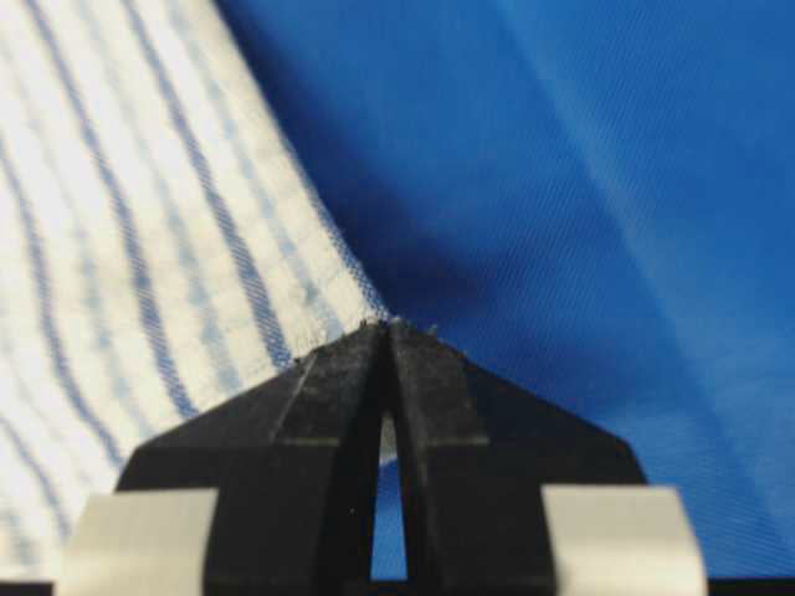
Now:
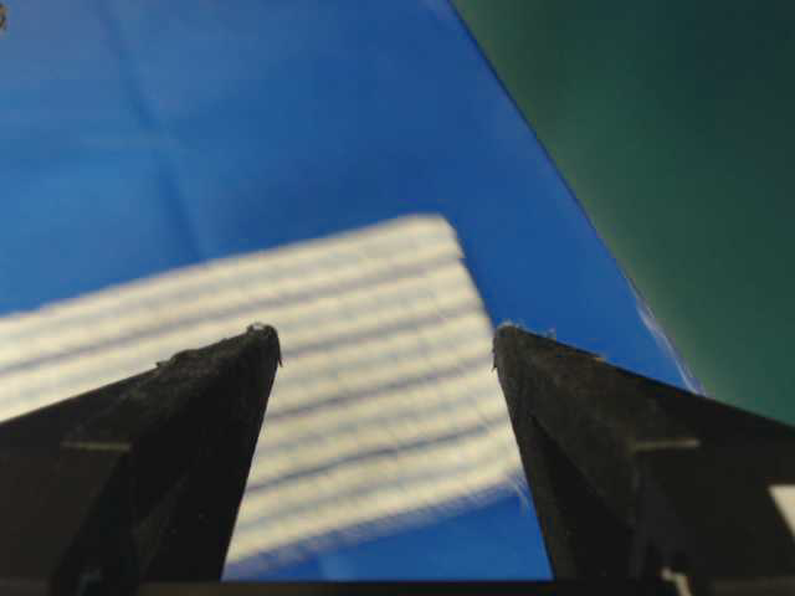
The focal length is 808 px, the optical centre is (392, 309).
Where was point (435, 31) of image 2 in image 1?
out of view
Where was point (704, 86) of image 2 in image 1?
out of view
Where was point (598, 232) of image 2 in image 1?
out of view
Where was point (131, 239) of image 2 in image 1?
out of view
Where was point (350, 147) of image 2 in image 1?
out of view
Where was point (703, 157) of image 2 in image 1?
out of view
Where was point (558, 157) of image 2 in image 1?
out of view
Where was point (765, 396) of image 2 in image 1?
out of view
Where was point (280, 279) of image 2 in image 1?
out of view
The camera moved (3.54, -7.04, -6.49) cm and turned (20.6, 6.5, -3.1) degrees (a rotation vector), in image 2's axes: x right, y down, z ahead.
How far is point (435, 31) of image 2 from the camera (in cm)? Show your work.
Match in image 1: out of view, so can't triangulate
Depth ≈ 47.7 cm
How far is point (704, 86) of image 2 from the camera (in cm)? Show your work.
Match in image 1: out of view, so can't triangulate
Depth ≈ 34.0 cm
